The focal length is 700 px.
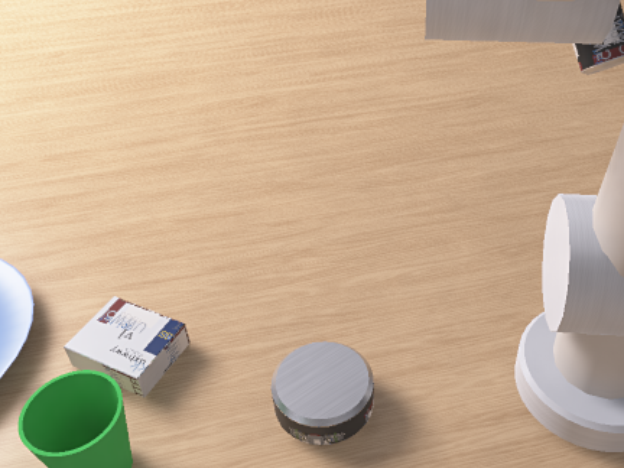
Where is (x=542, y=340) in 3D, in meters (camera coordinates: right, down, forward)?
(0.198, 0.091, 0.592)

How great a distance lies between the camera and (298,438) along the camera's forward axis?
22.55 inches

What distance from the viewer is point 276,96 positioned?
986mm

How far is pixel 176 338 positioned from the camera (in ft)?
2.103

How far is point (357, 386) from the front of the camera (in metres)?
0.572

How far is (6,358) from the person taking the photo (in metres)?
0.643

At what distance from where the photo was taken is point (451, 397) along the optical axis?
59.8cm

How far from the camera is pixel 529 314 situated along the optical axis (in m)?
0.660

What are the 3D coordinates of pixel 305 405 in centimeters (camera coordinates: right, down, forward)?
(-0.5, 13.6, 56.2)

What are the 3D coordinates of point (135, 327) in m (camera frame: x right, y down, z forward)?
(-0.159, 0.084, 0.646)

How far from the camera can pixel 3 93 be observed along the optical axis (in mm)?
1035

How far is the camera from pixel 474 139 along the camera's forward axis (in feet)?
2.886
